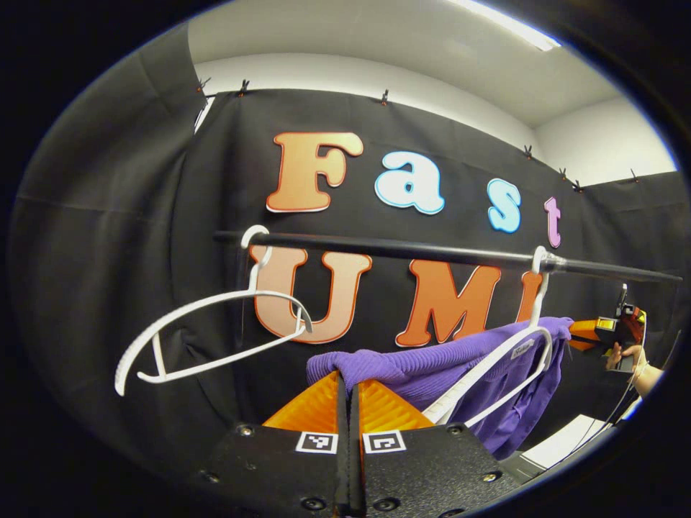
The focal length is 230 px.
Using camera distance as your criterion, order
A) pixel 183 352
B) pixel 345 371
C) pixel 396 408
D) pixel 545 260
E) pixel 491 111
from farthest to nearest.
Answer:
pixel 491 111
pixel 183 352
pixel 545 260
pixel 345 371
pixel 396 408

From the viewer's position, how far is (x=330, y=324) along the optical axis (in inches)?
23.83

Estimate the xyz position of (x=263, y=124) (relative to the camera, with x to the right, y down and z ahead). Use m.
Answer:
(-0.277, -0.517, 0.616)

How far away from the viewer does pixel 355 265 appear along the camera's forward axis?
0.614 m

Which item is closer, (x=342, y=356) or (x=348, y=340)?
(x=342, y=356)

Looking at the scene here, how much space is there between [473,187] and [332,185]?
49.1cm

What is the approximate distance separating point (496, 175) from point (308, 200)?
72.4 cm

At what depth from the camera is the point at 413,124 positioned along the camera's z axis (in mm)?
691

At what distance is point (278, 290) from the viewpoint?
1.923ft

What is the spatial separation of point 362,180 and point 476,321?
649mm

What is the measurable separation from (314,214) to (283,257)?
158 mm

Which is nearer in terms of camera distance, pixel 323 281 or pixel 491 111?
pixel 323 281

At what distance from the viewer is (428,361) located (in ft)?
0.446

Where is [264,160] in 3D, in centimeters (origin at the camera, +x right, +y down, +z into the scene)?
(-24.8, -34.4, 61.4)

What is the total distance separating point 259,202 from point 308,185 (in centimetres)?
15.1

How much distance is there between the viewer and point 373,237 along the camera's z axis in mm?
636

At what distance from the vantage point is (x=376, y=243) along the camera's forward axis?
0.734 ft

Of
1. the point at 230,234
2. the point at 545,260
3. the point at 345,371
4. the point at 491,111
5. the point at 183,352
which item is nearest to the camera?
the point at 345,371

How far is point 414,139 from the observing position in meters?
0.687

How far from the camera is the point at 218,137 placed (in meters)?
0.595

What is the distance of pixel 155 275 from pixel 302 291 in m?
0.443

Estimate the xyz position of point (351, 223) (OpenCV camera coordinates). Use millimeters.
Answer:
(17, -112, 632)
